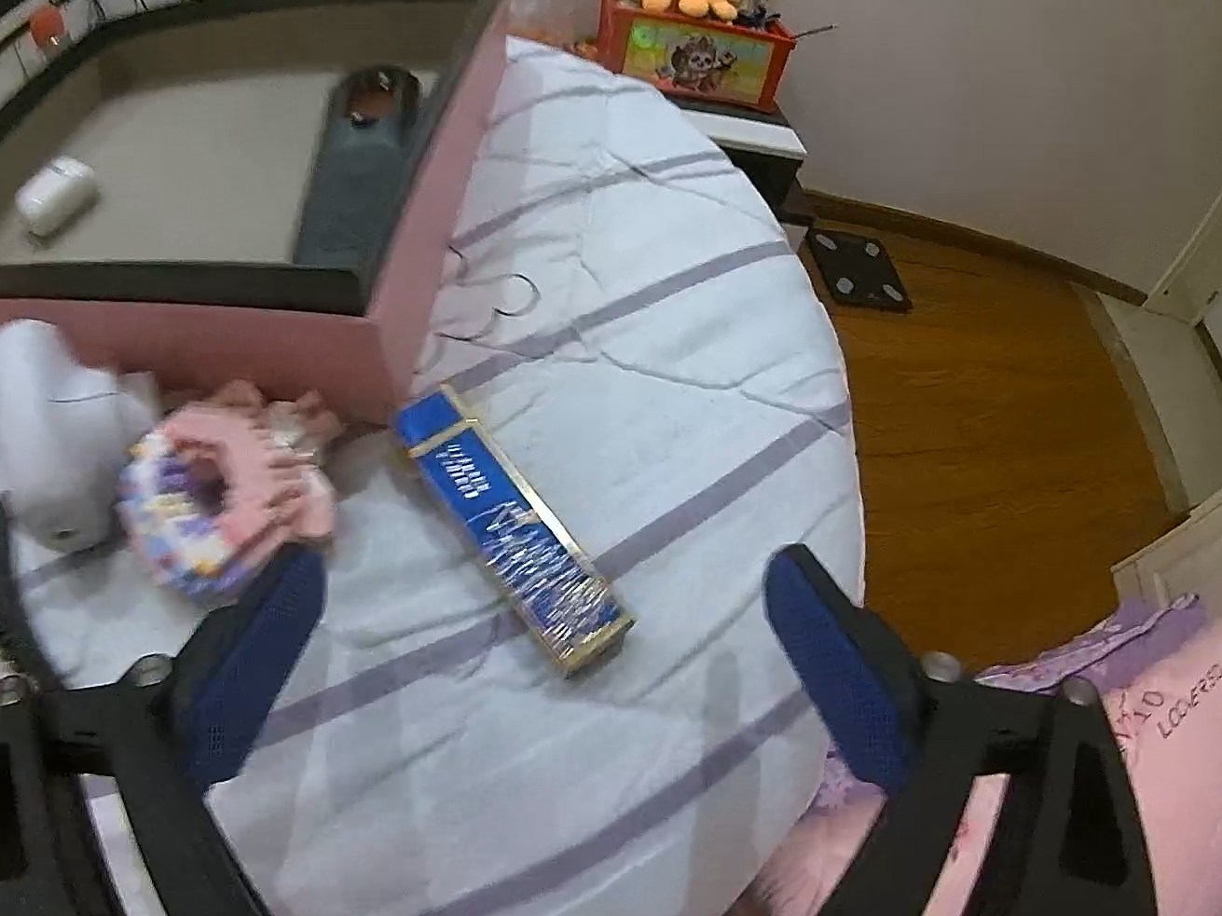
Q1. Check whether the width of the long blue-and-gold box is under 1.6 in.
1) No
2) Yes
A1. 2

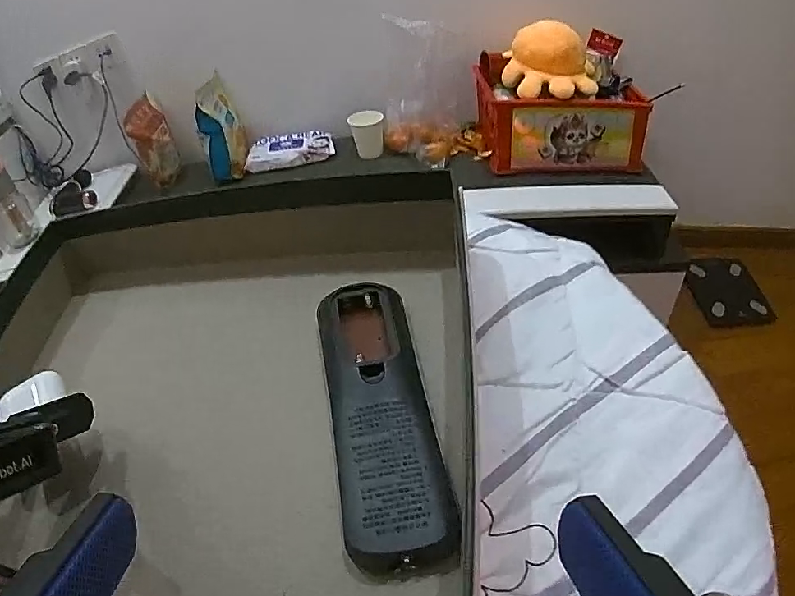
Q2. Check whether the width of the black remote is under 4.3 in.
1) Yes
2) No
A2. 1

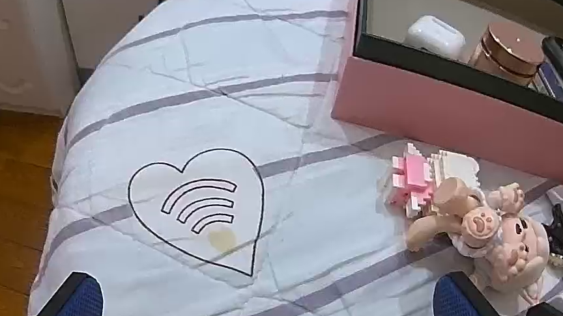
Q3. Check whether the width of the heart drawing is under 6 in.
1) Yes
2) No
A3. 1

